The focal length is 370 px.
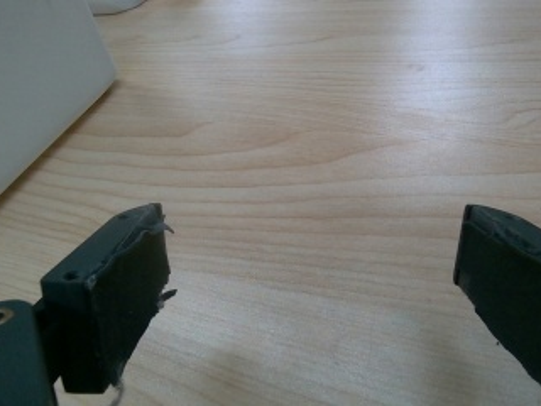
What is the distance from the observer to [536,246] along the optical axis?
7.3 cm

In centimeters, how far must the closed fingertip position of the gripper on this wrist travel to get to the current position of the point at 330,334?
5.6

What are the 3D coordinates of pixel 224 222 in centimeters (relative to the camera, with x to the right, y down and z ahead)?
(-2.4, 1.0, 19.0)

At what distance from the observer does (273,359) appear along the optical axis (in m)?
0.142

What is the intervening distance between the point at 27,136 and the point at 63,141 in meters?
0.027

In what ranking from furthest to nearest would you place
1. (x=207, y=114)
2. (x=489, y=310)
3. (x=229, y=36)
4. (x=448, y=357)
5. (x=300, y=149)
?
1. (x=229, y=36)
2. (x=207, y=114)
3. (x=300, y=149)
4. (x=448, y=357)
5. (x=489, y=310)

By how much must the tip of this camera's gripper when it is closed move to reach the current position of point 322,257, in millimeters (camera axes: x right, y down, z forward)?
(12, 17, 56)

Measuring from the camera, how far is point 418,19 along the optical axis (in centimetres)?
29.5

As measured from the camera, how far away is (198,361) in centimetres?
14.6

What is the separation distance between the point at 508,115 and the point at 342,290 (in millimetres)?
148

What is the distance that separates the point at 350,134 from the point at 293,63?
96 mm

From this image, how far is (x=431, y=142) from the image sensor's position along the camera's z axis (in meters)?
0.204

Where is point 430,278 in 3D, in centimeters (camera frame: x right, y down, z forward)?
(6.8, 3.2, 15.3)

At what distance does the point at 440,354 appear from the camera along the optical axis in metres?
0.134

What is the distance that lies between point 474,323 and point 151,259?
12.3cm

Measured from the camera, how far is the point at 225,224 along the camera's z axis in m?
0.190

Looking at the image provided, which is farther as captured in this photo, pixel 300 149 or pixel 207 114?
pixel 207 114

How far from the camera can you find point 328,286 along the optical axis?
0.158 meters

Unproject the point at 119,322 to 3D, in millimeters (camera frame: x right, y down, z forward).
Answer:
(-31, 25, 76)

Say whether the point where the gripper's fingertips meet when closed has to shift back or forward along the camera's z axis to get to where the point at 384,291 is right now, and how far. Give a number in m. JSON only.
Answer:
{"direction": "forward", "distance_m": 0.041}

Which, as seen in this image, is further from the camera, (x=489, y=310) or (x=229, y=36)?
(x=229, y=36)

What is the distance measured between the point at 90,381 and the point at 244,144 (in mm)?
171

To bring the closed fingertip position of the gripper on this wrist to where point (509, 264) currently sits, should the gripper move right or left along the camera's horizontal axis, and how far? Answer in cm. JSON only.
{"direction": "right", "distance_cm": 4.0}

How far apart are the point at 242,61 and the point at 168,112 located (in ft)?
0.250

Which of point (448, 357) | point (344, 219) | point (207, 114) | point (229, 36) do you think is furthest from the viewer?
point (229, 36)

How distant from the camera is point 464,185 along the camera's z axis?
18.1cm

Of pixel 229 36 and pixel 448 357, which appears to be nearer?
pixel 448 357
